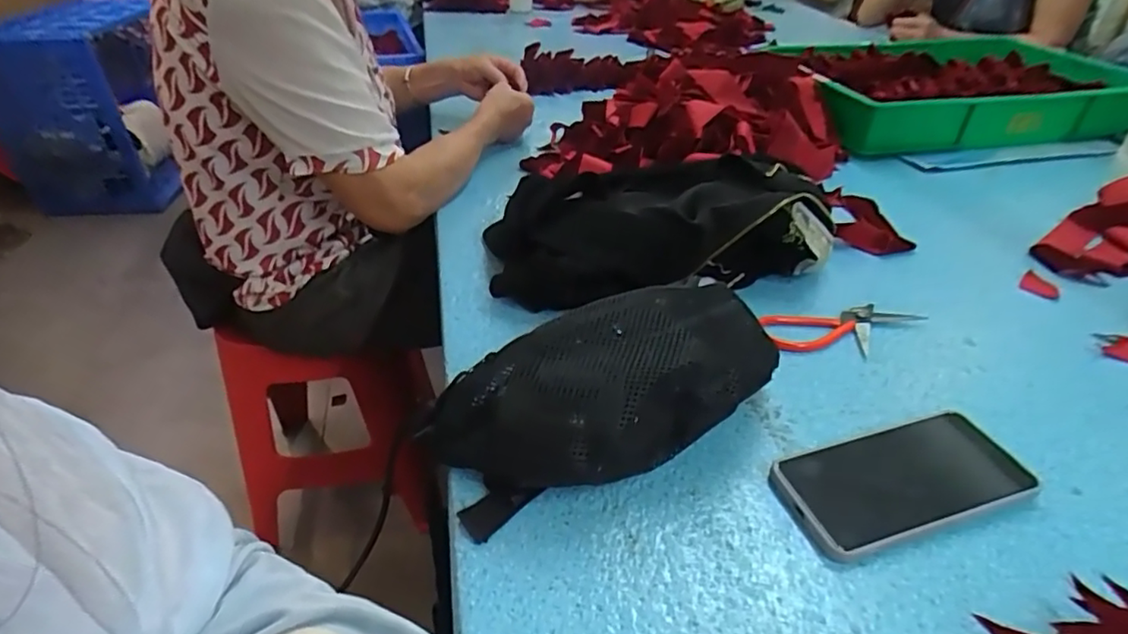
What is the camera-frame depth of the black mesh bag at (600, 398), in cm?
42.9
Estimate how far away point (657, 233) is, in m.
0.588
